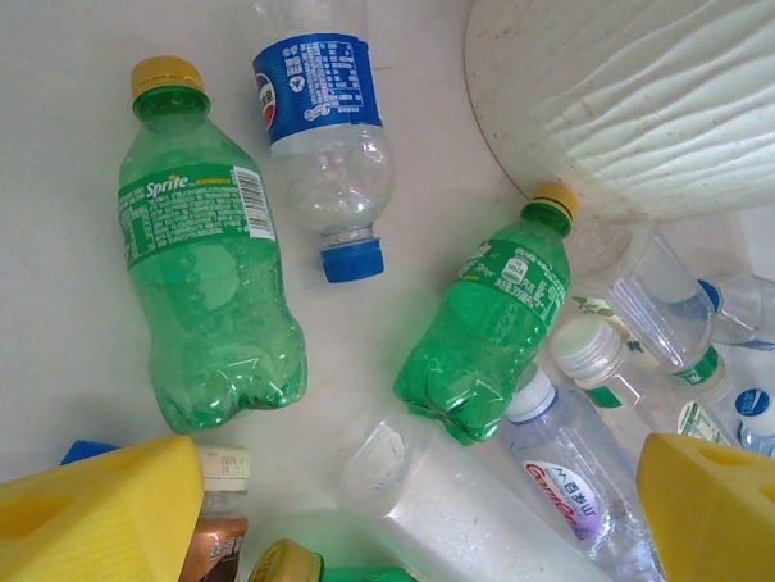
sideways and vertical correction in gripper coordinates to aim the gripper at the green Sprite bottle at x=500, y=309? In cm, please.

It's 4.2 cm right and 5.4 cm down in the gripper's frame.

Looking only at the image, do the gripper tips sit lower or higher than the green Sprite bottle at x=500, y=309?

The gripper tips are lower in the image.

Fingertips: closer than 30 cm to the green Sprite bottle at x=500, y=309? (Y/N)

Y

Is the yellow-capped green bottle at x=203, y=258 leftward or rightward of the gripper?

Left, that's it.

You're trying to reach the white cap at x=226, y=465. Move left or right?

Pretty sure it's left.

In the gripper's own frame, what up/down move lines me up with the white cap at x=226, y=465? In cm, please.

The up/down move of the end effector in its own frame that lines it up with the white cap at x=226, y=465 is 8.9 cm down.

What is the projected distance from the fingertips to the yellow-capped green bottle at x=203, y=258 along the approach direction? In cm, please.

Estimated 10.3 cm.

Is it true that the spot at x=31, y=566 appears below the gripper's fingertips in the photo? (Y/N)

Y.

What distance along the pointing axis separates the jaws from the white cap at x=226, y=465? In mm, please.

82 mm more.

